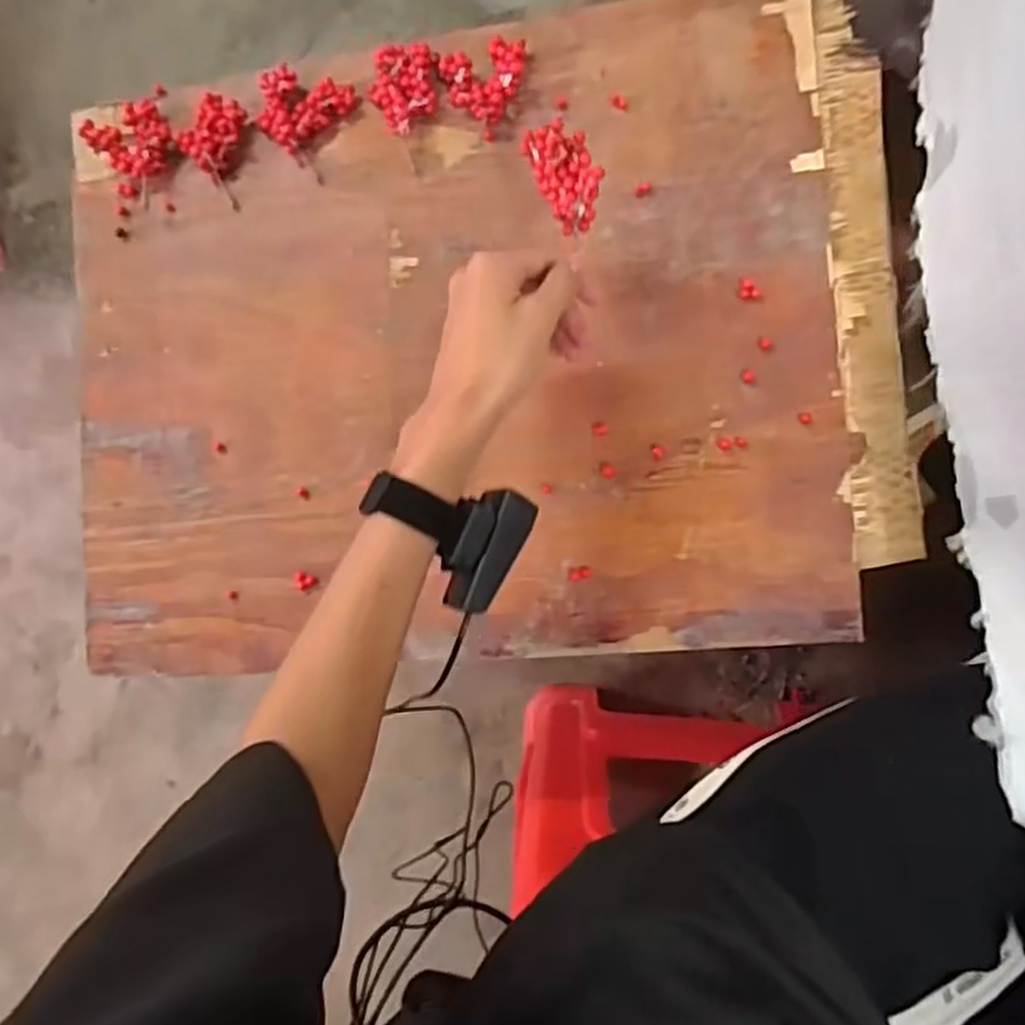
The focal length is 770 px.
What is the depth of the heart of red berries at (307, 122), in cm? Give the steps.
Edges: (259, 74), (346, 120)
Real size ≈ 7.2 cm
Size in pixels = √((346 - 259)² + (120 - 74)²) = 98 px
Distance from the camera = focal length · real size / size in pixels = 770 · 7.2 / 98 = 56.6 cm
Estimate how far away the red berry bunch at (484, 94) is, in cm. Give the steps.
Edges: (491, 38), (491, 140)
Real size ≈ 7.2 cm
Size in pixels = 140 - 38 = 102 px
Distance from the camera = focal length · real size / size in pixels = 770 · 7.2 / 102 = 54.4 cm
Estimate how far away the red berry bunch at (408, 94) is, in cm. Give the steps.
Edges: (402, 44), (402, 135)
Real size ≈ 6.5 cm
Size in pixels = 135 - 44 = 91 px
Distance from the camera = focal length · real size / size in pixels = 770 · 6.5 / 91 = 55.0 cm
